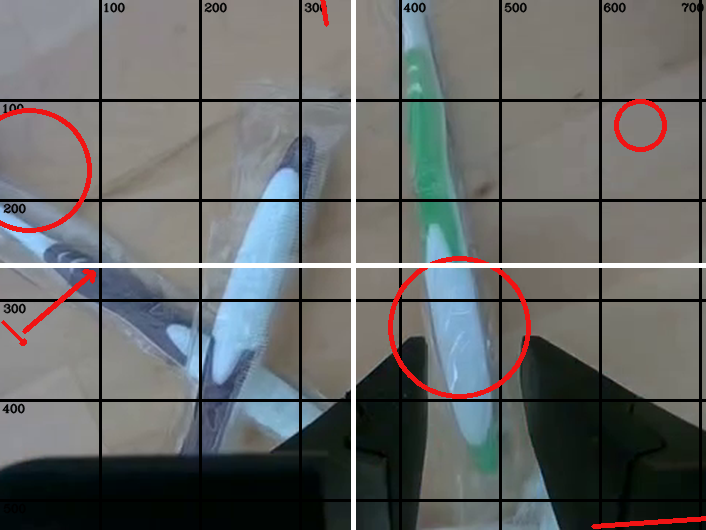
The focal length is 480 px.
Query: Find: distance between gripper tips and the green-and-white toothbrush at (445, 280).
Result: Roughly 0.026 metres.
